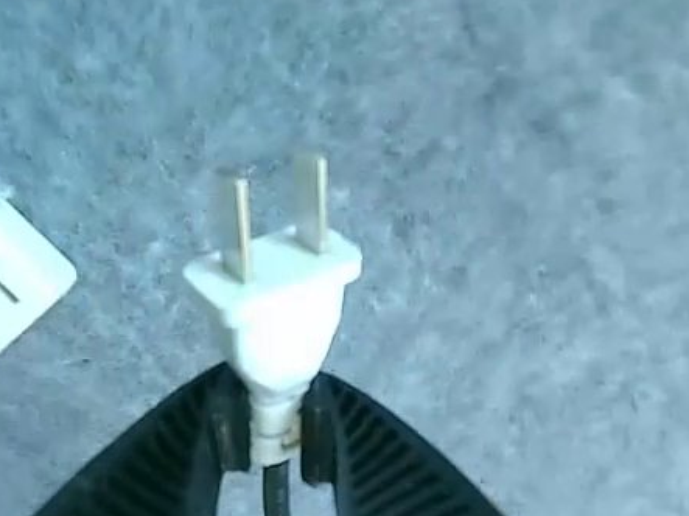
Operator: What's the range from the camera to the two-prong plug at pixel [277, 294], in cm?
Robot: 11.1cm
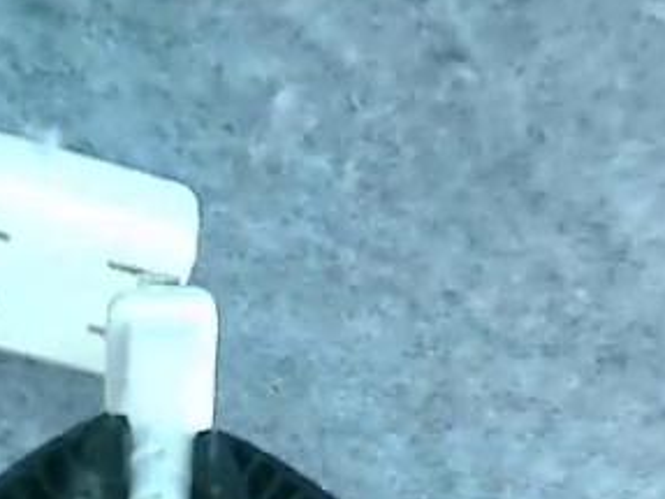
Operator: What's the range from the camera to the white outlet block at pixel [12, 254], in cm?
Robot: 15.4cm
